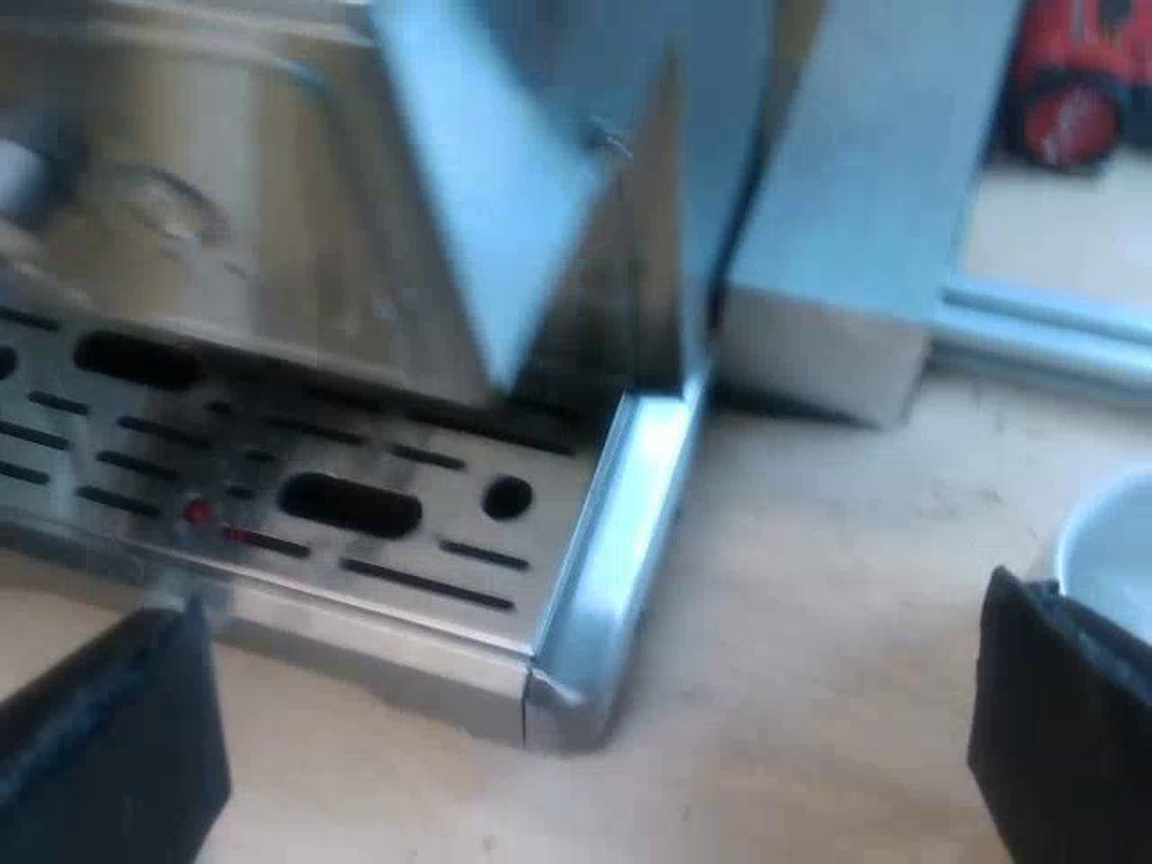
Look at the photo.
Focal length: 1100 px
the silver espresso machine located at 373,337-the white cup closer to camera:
The silver espresso machine.
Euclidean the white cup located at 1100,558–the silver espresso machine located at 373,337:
28.8 centimetres.
